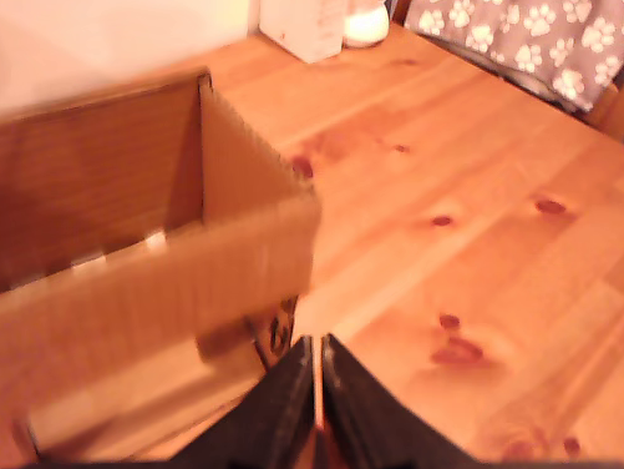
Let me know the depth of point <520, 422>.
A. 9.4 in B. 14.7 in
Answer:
B
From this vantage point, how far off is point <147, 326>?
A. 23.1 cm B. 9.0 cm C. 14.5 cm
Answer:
A
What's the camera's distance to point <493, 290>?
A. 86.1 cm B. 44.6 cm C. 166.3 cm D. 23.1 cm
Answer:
B
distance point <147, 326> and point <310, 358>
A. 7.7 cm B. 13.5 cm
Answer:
B
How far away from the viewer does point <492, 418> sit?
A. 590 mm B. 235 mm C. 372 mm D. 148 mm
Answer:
C
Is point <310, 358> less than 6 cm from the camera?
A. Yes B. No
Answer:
B
